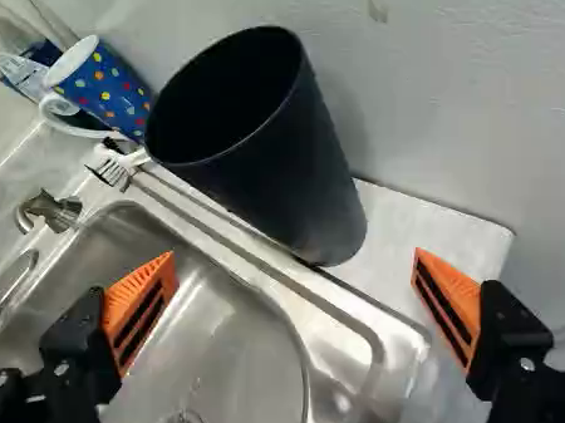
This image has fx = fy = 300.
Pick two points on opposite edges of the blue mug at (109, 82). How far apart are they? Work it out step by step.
Physical size ≈ 7.8 cm
Edge pixels: (90, 114), (122, 63)
Apparent size = √((122 - 90)² + (114 - 63)²) = 60 px
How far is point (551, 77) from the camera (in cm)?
11.0
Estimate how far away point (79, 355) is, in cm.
10.5
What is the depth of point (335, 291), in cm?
23.6
